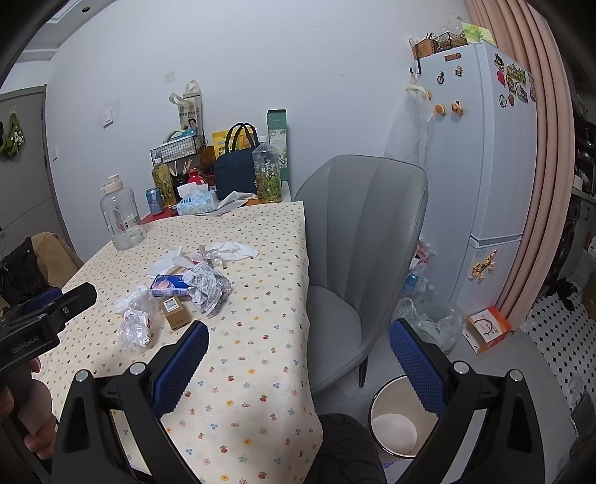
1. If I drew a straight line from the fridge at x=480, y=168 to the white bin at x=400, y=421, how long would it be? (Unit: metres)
0.970 m
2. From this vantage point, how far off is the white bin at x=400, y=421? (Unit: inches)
21.6 in
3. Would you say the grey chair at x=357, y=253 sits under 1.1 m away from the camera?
yes
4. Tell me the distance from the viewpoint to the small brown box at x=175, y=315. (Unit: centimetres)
28.6 cm
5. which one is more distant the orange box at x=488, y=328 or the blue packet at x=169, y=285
the orange box
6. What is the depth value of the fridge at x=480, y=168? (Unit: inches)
25.2 in
